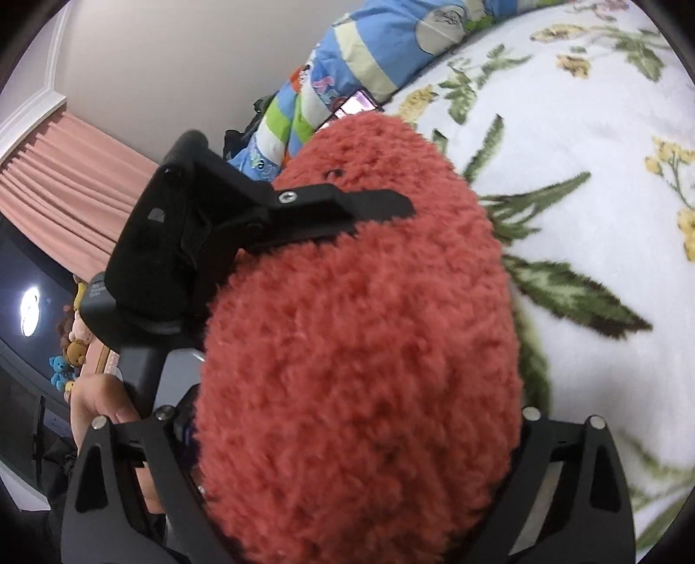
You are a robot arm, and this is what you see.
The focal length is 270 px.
[request] distance from camera to the point at (x=417, y=127) in centimetres? Round it.
[reply] It's 27 centimetres away.
[request] How far does the point at (x=539, y=329) lie from the point of view of this shot in centimetres? Round it.
[reply] Depth: 9 centimetres.
[request] Please report the distance between the lens and the point at (x=343, y=80). [centimetres] Round it.
[reply] Its depth is about 38 centimetres.
[request] nearer the camera? the point at (x=157, y=159) or the point at (x=547, y=243)
[reply] The point at (x=547, y=243) is closest.
[request] Could you estimate how far the point at (x=511, y=207) is from the camera in centimetres? Round it.
[reply] I'd say 13 centimetres.
